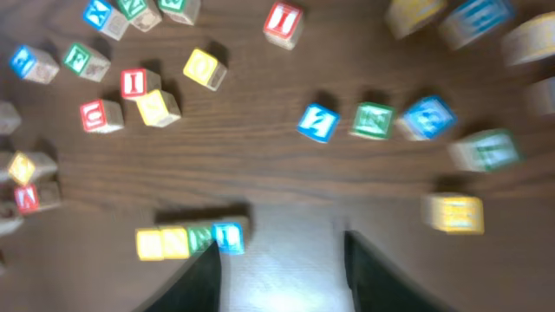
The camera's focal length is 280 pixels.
Which side edge of the image is the green block at 373,124 not nearer to than the yellow block at 149,235, left or right?
1) left
2) right
=> 1) left
If a card slides sideways across the lens and the blue block at 318,121 is still visible after the yellow block at 149,235 is hidden, which side did the card come from, left or right?
1) left
2) right
=> 1) left
Trimming the image from the bottom edge upward, which of the green block at 373,124 or the yellow block at 149,235 stays visible longer?
1) the yellow block
2) the green block
=> 2) the green block
If the green block at 373,124 were pushed to the left in the image, would it end up nearer the photo's centre?
1) yes
2) no
=> 1) yes
